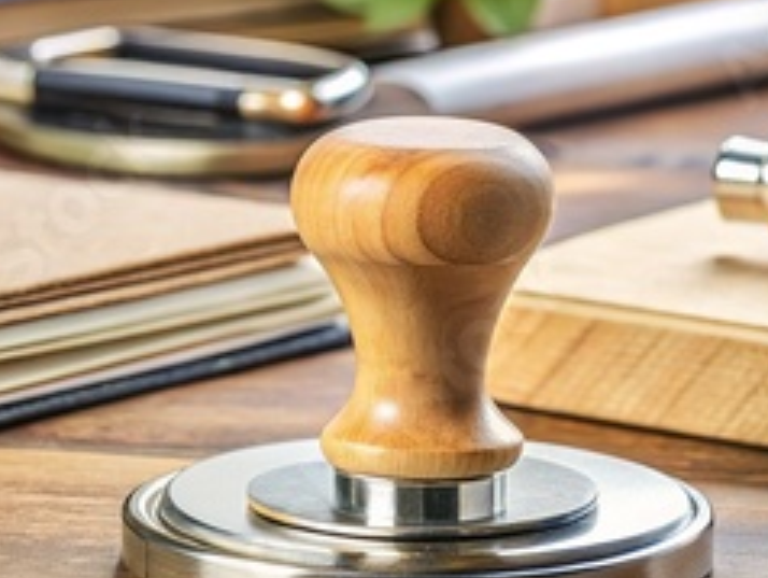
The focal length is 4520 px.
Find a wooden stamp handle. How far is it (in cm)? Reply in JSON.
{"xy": [421, 285], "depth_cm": 69.0}
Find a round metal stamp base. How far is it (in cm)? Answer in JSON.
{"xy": [421, 563], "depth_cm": 68.4}
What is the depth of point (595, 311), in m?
0.813
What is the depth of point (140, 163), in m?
1.025
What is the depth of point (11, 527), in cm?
73.6
